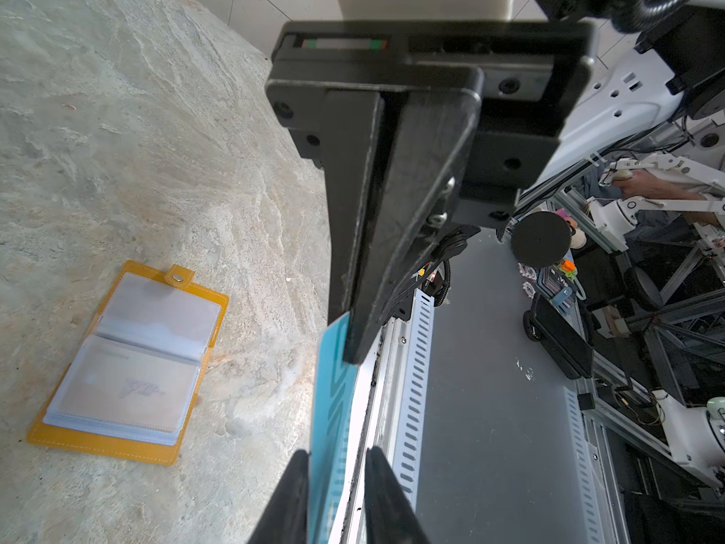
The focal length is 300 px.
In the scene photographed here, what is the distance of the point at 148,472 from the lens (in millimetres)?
233

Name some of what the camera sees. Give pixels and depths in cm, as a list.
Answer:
- blue card [331, 400]: 8.9 cm
- card holder [105, 449]: 22.0 cm
- gold card [128, 391]: 23.9 cm

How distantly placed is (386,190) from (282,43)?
65mm

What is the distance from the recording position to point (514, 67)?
3.82 inches

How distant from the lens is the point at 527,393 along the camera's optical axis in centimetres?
56.3

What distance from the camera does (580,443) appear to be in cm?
58.8

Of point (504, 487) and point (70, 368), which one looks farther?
point (504, 487)

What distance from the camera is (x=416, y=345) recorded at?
458mm

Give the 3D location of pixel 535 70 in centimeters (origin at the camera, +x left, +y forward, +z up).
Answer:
(-5.0, 9.6, 5.4)

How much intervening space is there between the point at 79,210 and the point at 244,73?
35.9 centimetres

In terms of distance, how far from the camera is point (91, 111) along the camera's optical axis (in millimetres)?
341

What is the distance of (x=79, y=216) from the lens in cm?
28.5

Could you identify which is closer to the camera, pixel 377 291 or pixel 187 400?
pixel 377 291

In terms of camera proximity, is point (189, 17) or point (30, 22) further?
point (189, 17)

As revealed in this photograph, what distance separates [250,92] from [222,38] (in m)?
0.116

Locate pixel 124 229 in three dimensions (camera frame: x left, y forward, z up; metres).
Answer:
(0.255, 0.305, 0.042)

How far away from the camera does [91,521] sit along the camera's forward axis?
0.660ft

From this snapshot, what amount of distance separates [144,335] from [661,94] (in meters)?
0.518
